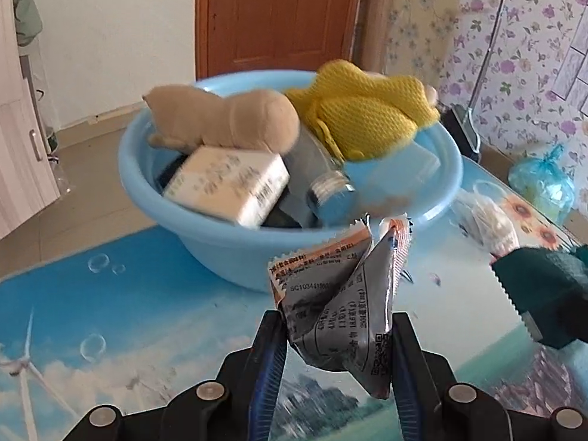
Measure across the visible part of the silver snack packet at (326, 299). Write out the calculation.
True size ≈ 3.8 cm
Opposite edges: (273, 292), (392, 308)
Apparent size = √((392 - 273)² + (308 - 292)²) = 120 px
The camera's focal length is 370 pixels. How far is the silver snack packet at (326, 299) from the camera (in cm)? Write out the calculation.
Depth = focal length × true size / apparent size = 370 × 3.8 / 120 = 11.7 cm
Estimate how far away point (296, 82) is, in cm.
35.2
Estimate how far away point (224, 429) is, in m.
0.07
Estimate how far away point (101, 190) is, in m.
1.12
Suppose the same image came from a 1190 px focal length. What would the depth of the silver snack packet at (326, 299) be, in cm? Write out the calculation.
Depth = focal length × true size / apparent size = 1190 × 3.8 / 120 = 37.7 cm
